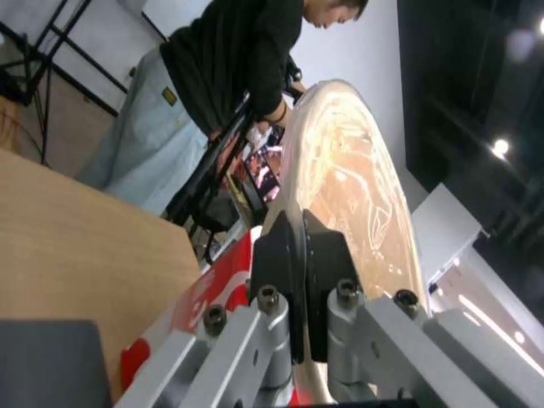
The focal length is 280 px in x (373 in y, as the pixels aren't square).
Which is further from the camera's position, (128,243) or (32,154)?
(32,154)

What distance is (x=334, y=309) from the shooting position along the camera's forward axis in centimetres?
9.2

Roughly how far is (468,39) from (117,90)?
3.836 meters

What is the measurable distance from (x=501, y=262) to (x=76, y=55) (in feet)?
19.013

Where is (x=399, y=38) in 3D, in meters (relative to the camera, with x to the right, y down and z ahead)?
(1.587, -1.548, 3.355)

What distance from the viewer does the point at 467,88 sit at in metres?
3.631

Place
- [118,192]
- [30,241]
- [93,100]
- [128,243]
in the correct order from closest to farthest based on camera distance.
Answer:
[30,241] → [128,243] → [118,192] → [93,100]

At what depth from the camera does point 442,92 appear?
4.024m

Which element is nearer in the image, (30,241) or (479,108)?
(30,241)

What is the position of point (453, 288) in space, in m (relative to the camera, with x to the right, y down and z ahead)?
(2.997, 1.006, 4.470)

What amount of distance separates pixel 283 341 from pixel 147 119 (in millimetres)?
997

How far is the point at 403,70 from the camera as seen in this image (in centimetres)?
363.5

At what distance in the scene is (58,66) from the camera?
2.143 m

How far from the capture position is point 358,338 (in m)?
0.088

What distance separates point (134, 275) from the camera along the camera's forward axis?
0.568m

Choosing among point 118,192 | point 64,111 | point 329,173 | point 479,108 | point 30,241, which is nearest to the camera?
point 329,173

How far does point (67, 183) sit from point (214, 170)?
778mm

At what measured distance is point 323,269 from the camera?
0.108 meters

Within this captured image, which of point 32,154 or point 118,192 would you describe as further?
point 32,154

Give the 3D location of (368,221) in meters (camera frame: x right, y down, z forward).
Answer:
(0.072, 0.008, 0.203)

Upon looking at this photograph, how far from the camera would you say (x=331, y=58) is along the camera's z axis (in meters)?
3.156

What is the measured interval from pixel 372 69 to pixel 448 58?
3.859 ft

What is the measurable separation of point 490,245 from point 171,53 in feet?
17.382
